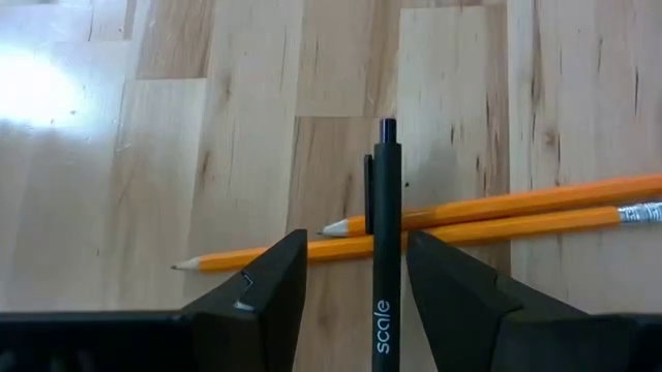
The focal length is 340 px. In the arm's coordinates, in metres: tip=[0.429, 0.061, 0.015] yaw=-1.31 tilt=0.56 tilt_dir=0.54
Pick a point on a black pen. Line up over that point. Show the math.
Black pen: pixel (386, 227)
Where the gripper would land: (365, 247)
Gap right in the image ~ 0.007 m
Gap up in the image ~ 0.006 m
Image right, in the arm's axes = (cos(yaw), sin(yaw)) = (cos(-1.31), sin(-1.31)) = (0.258, -0.966)
Image up, in the arm's axes = (-sin(yaw), cos(yaw)) = (0.966, 0.258)
Move = gap right * image right + gap up * image up = 0.007 * (0.258, -0.966) + 0.006 * (0.966, 0.258) = (0.008, -0.005) m
New position = tip + move = (0.429, 0.061) + (0.008, -0.005) = (0.437, 0.056) m
Length of the move = sqrt(0.008**2 + (-0.005)**2) = 0.009 m
Already lined up (within 0.02 m)? 0.009 < 0.02, so yes
